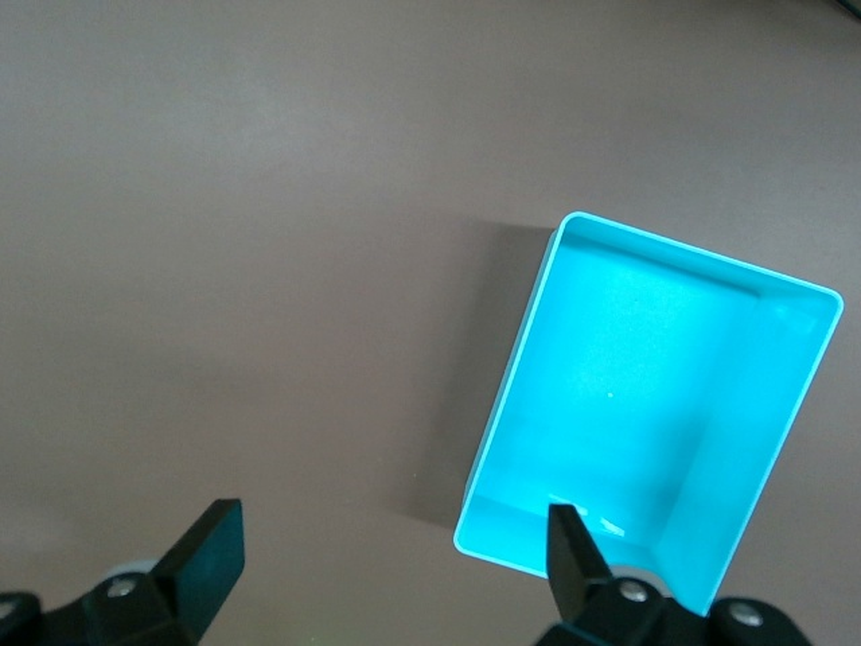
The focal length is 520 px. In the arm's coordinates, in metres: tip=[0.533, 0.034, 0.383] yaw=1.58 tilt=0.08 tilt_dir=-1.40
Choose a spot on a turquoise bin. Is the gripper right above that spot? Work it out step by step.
Turquoise bin: at (665, 360)
Going straight down, the gripper lands at: (447, 334)
Offset right in the picture ≈ 0.223 m
Offset up in the picture ≈ -0.028 m
Picture right, in the arm's axes = (cos(yaw), sin(yaw)) = (cos(1.58), sin(1.58)) = (-0.009, 1.000)
Picture up, in the arm's axes = (-sin(yaw), cos(yaw)) = (-1.000, -0.009)
Move = offset right · picture right + offset up · picture up = 0.223 · (-0.009, 1.000) + (-0.028) · (-1.000, -0.009) = (0.026, 0.223) m
New position = tip + move = (0.533, 0.034) + (0.026, 0.223) = (0.559, 0.257) m
Length of the move = √(0.026² + 0.223²) = 0.225 m
Lined up (within 0.02 m)? 0.225 ≥ 0.02, so no
